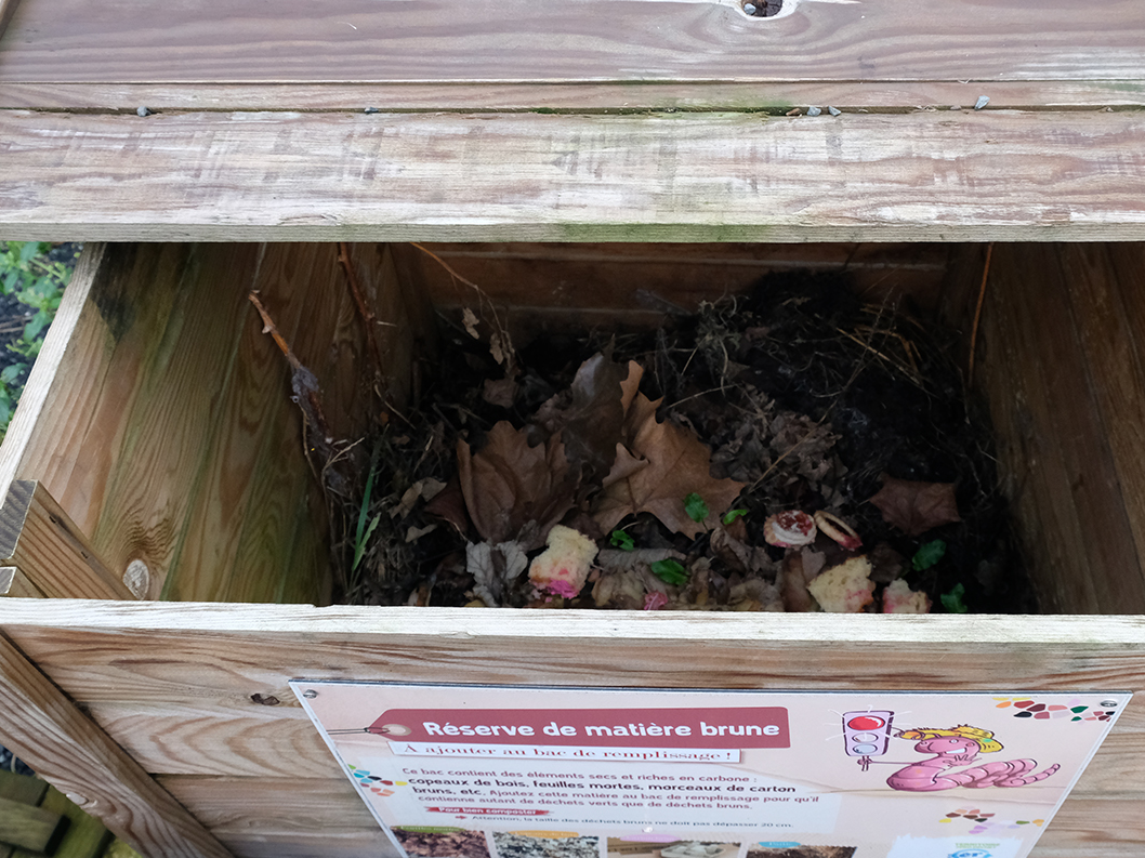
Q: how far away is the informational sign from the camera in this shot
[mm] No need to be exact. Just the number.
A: 734
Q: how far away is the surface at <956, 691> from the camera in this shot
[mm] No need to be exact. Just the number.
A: 660
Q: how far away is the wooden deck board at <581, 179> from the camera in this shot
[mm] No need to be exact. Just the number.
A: 689
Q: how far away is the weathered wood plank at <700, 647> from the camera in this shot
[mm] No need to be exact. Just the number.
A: 635
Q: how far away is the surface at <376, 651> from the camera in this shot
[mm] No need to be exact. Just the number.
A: 648
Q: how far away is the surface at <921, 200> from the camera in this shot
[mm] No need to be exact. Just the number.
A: 673
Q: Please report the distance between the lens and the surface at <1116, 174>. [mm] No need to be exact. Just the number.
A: 682
